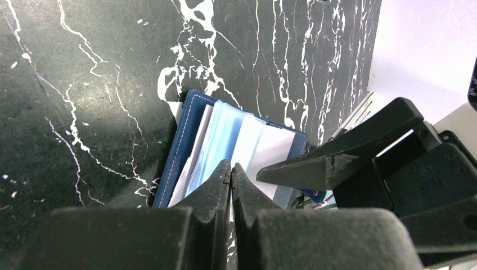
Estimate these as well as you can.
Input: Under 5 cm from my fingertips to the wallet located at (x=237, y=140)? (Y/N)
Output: Y.
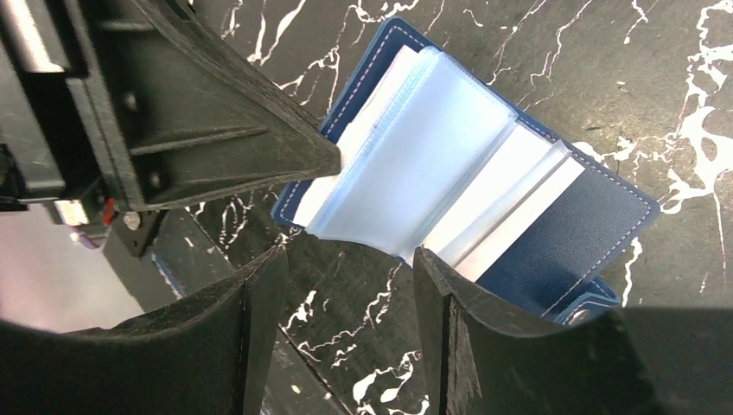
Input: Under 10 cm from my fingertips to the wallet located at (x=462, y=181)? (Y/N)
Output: Y.
